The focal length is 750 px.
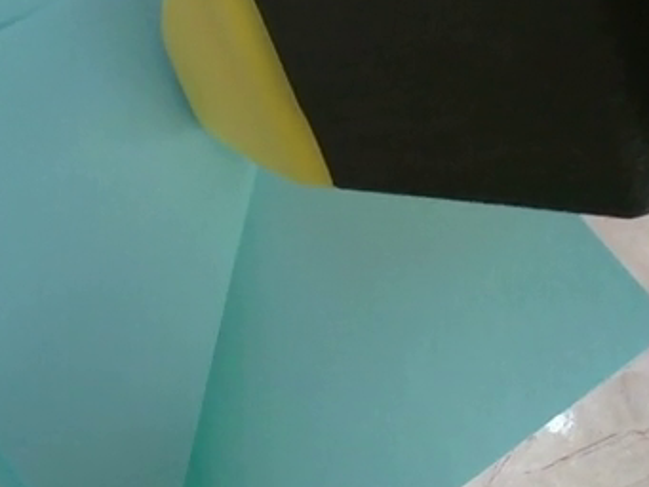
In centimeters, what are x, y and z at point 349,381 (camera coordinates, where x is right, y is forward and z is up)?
(0.4, 12.4, -2.3)

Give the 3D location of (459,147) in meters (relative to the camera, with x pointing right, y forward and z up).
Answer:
(0.013, 0.073, 0.009)

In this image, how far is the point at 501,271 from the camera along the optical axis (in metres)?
0.133

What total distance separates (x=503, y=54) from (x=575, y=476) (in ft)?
0.324

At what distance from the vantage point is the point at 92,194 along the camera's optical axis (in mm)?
111

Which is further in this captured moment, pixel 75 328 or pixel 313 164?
pixel 75 328

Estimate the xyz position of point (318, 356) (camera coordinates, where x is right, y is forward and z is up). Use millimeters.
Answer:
(-1, 122, -19)

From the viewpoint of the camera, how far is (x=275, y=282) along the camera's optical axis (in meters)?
0.120

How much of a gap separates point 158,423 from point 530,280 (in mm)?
70

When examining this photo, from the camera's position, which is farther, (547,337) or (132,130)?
(547,337)

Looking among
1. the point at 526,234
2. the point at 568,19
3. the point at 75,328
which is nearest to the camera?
the point at 568,19

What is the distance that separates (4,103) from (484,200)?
0.071m

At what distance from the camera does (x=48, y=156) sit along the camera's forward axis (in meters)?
0.110

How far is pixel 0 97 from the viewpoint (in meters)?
0.108

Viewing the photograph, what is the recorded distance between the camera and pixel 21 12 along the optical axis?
0.109 meters

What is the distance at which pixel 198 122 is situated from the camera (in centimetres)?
11.7

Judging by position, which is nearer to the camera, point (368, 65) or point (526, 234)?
point (368, 65)

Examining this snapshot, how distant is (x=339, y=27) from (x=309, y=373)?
63 mm

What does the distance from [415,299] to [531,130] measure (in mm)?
62

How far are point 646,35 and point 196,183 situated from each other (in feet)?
0.230

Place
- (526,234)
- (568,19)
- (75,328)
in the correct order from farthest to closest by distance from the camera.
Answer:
(526,234), (75,328), (568,19)

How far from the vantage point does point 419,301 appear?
0.421ft

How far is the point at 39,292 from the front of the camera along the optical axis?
109 mm
